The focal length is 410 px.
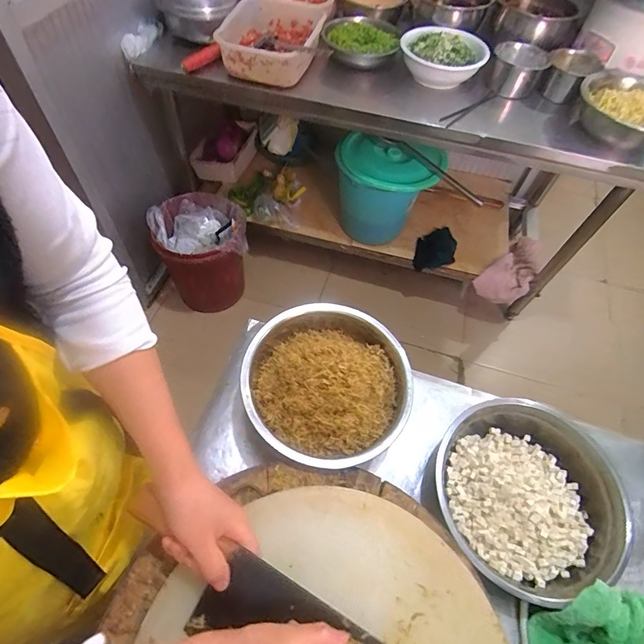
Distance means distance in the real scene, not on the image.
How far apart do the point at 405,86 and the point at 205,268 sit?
2.842 feet

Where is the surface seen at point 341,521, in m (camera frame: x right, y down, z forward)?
(0.021, 0.224, 0.462)

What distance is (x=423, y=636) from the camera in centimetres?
41.7

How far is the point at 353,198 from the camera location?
1.419 meters

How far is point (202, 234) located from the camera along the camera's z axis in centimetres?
144.1

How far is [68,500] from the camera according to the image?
36.1 centimetres

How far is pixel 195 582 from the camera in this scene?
0.412 metres

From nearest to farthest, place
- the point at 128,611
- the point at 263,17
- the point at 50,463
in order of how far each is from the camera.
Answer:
1. the point at 50,463
2. the point at 128,611
3. the point at 263,17

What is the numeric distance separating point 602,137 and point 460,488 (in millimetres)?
1153

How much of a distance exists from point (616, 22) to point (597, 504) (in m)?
1.368

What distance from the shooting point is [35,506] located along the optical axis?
0.347 m

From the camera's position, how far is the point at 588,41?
135.1 cm

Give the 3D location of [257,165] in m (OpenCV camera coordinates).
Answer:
(-0.284, -0.686, 1.773)

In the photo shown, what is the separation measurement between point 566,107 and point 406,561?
135.4 centimetres

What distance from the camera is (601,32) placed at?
1274mm

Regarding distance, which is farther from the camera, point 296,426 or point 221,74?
point 221,74

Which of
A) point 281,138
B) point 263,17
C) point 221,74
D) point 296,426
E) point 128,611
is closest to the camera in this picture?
point 128,611

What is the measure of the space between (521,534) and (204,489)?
414mm

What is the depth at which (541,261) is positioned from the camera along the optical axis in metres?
1.692

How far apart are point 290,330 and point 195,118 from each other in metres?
1.012

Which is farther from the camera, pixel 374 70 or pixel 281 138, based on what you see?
pixel 281 138

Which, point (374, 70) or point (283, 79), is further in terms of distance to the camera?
point (374, 70)

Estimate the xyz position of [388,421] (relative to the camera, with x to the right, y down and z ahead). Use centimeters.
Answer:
(9.0, 13.6, 56.0)
